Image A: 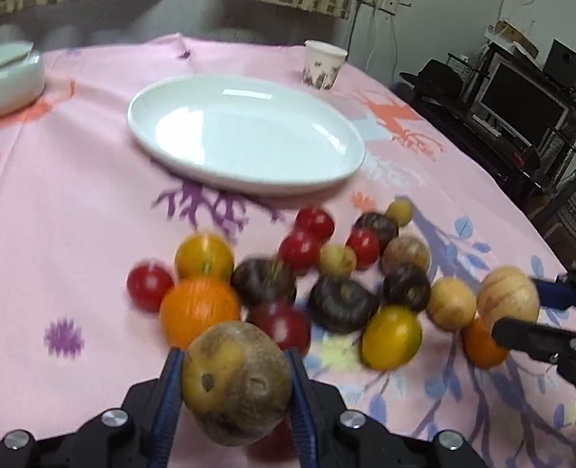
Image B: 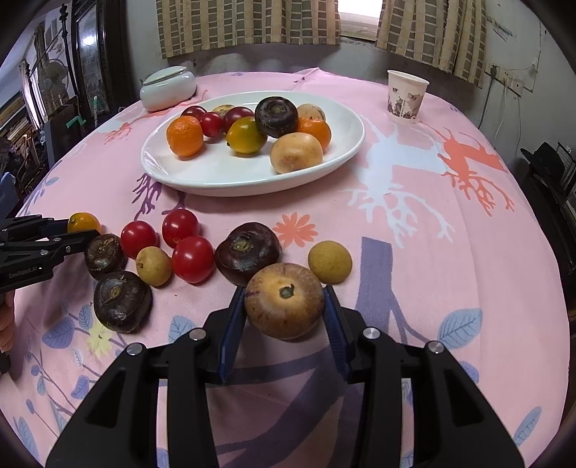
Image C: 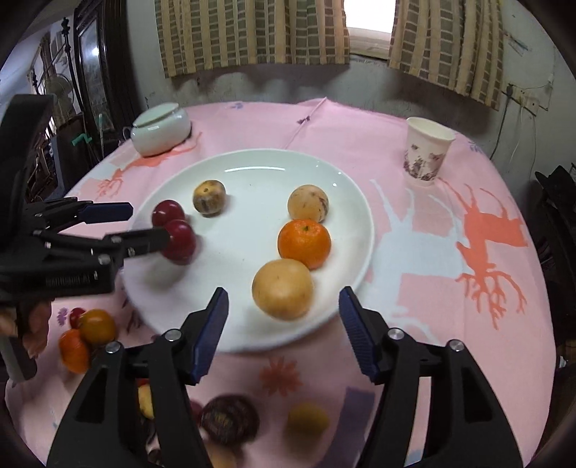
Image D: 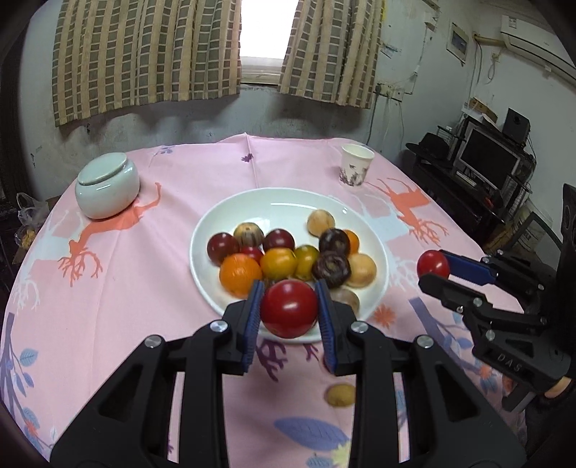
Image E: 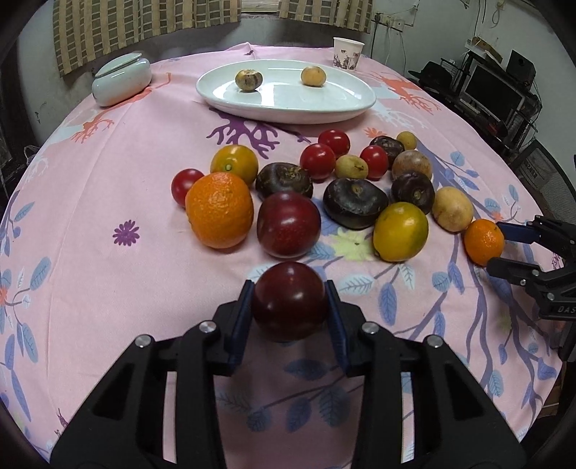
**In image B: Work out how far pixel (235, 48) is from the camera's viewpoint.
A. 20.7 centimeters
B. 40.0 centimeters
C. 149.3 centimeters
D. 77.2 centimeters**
D.

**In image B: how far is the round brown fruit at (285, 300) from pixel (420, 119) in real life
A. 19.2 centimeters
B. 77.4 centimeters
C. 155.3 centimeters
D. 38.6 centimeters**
D.

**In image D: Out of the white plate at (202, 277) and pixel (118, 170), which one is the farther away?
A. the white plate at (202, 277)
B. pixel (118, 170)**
B.

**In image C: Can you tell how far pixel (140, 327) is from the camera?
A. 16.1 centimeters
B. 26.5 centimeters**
A.

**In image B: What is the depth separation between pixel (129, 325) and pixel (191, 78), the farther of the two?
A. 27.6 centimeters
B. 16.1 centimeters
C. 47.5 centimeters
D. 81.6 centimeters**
A.

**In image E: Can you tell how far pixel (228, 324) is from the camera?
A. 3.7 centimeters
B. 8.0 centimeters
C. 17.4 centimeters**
B.

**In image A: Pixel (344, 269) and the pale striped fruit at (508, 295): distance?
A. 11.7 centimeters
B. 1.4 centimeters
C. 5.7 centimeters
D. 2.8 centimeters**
A.

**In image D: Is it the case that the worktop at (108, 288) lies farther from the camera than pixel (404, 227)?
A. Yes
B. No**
B.

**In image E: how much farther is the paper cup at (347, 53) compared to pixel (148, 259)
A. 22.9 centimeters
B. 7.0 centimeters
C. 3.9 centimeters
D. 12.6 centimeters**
A.

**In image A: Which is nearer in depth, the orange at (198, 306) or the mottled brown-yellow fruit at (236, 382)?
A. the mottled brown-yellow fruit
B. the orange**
A.

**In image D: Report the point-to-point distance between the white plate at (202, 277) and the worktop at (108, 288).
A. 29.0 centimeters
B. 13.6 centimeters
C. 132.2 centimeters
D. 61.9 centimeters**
B.

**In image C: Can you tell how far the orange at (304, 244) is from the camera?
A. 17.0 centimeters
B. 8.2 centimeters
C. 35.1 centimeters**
A.

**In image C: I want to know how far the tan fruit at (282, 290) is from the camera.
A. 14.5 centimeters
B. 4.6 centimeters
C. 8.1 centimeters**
A.

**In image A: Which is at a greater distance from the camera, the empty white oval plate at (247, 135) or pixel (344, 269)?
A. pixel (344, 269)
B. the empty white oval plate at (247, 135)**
B.

